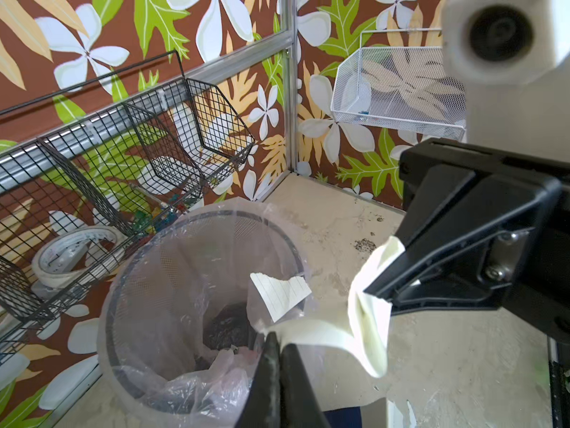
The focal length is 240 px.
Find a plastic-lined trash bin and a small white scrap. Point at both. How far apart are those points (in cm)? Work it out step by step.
Plastic-lined trash bin: pixel (177, 337), depth ≈ 39.1 cm
Small white scrap: pixel (281, 293), depth ≈ 28.1 cm
Gap in the image plane ≈ 19.8 cm
Depth gap = 39.1 − 28.1 = 11.0 cm
Straight-line distance = √(gap in the image plane² + depth gap²) = √(19.8² + 11.0²) = 22.7 cm
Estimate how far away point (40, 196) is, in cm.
33.0
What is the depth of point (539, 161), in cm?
10.8
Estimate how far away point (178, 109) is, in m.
0.441
